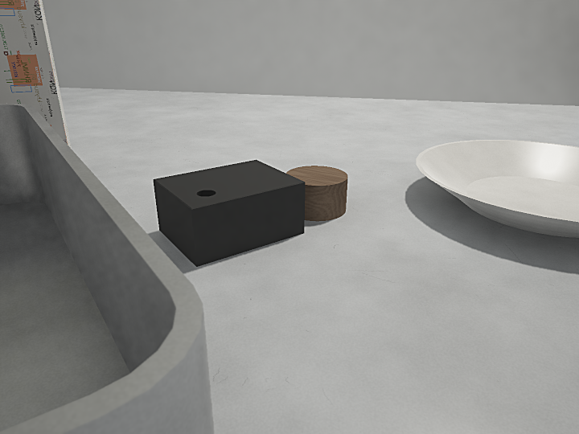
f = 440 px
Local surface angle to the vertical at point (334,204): 0 deg
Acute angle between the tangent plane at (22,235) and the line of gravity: 90 deg
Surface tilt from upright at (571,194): 90 deg
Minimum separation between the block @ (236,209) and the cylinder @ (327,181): 0.3 inches
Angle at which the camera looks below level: 24 deg
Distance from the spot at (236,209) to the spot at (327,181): 2.9 inches
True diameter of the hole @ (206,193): 0.4 inches
